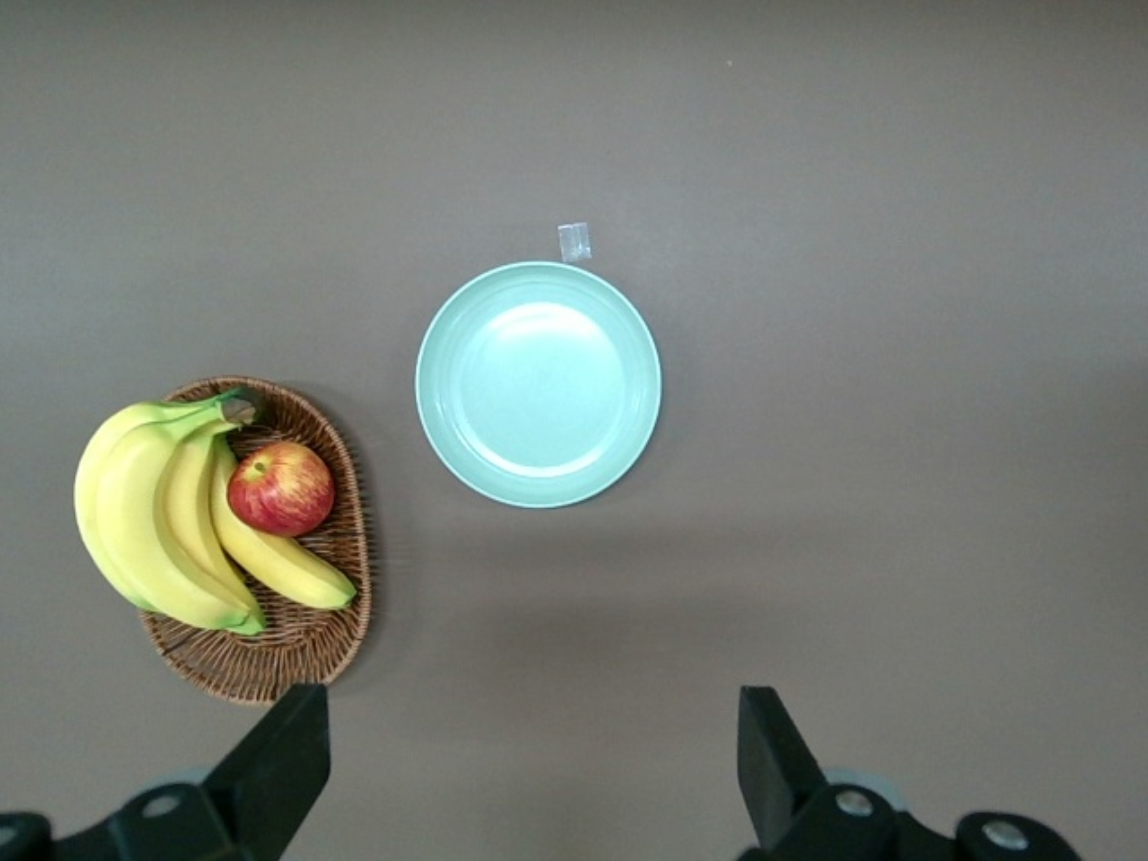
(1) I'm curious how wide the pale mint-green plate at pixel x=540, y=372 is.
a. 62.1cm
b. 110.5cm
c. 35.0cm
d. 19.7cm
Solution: d.
